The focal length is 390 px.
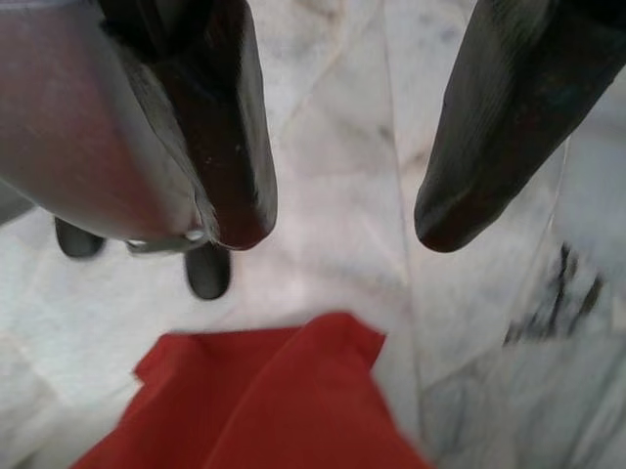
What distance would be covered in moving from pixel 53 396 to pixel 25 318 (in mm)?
124

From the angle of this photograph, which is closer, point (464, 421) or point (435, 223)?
point (435, 223)

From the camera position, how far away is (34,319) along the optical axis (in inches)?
22.52

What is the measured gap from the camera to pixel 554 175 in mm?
662

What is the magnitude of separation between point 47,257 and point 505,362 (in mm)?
743

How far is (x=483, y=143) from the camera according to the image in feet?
0.212

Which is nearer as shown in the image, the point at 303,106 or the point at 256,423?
the point at 256,423

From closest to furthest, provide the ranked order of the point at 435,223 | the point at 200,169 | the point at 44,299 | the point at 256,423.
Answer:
the point at 200,169 < the point at 435,223 < the point at 256,423 < the point at 44,299

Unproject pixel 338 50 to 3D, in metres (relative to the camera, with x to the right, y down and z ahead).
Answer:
(0.039, -0.319, 0.647)

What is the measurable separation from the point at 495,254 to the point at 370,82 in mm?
358

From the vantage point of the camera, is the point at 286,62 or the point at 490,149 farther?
the point at 286,62

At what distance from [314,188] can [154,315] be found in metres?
0.318

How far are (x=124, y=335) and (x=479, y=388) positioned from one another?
569 mm

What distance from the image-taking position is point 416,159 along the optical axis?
0.642 metres

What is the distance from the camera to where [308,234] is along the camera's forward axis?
62.1cm

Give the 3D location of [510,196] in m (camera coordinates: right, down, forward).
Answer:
(0.037, -0.008, 0.073)

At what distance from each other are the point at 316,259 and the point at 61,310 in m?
0.395

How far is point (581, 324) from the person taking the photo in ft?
2.120

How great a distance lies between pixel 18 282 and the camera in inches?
22.56

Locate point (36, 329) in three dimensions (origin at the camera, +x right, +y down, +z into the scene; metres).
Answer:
(-0.418, 0.136, 0.572)

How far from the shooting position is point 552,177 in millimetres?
661

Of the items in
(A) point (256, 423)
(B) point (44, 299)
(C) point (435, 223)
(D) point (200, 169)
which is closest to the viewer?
(D) point (200, 169)

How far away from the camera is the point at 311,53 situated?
2.109ft
